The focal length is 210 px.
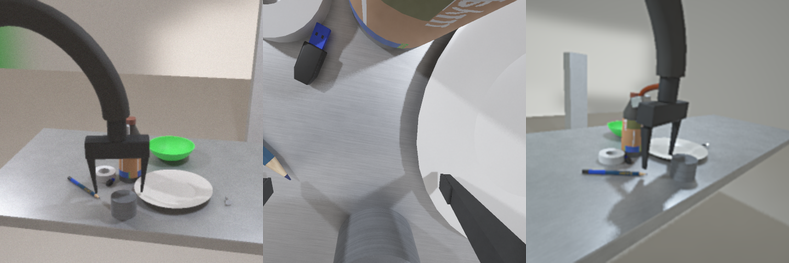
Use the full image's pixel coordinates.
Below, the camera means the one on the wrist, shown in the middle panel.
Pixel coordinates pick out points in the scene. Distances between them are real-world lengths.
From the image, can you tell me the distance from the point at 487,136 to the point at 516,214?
6.5 centimetres

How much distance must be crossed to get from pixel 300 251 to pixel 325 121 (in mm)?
109

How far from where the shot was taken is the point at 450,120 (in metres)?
0.138

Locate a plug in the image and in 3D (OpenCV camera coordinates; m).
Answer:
(311, 55), at (-0.046, -0.043, 0.117)

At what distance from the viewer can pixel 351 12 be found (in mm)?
124

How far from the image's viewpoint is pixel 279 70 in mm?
127

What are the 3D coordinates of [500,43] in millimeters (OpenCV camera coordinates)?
(61, -51, 129)

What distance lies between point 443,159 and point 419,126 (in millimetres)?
30

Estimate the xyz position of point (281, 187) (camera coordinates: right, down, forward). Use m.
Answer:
(-0.081, 0.040, 0.147)

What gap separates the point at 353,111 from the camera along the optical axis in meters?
0.139

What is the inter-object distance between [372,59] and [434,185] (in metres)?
0.092

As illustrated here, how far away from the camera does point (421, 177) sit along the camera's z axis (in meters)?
0.159

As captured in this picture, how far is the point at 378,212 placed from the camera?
0.155 metres

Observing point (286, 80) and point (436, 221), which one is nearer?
point (286, 80)

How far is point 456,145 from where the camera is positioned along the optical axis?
0.144 m

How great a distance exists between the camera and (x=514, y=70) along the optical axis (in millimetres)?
142
